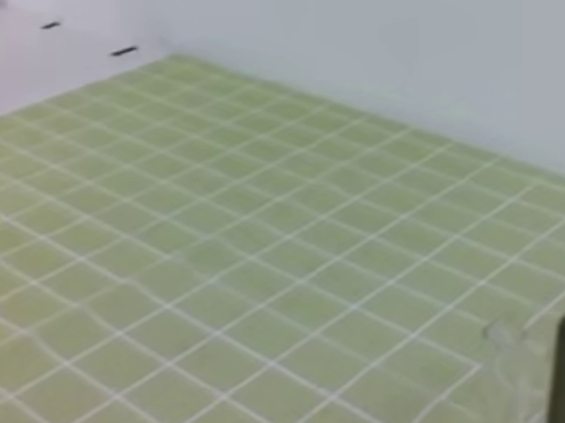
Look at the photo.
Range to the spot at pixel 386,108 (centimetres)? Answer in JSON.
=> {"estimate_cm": 90.9}
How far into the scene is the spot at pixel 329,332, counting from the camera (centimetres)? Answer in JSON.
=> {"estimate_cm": 60.9}
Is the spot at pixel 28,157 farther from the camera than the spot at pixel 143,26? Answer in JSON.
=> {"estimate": false}
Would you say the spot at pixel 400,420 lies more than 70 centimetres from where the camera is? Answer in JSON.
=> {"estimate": false}
